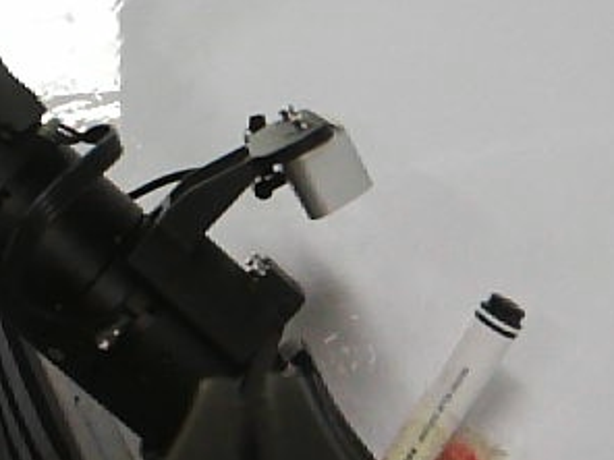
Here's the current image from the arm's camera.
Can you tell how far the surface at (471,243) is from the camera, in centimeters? Roughly 40.8 centimeters
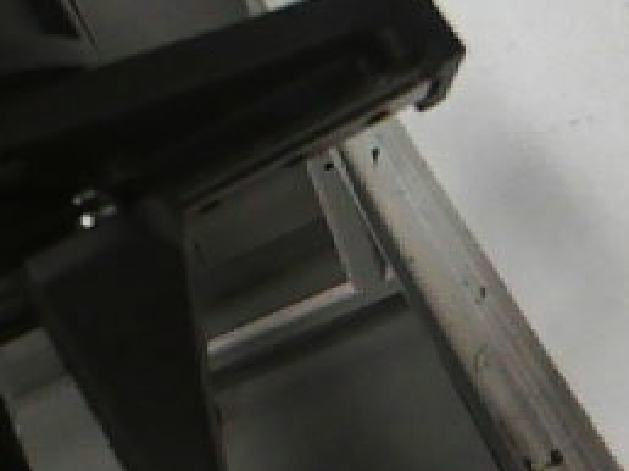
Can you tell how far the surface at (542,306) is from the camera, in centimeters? Roughly 28.9 centimeters
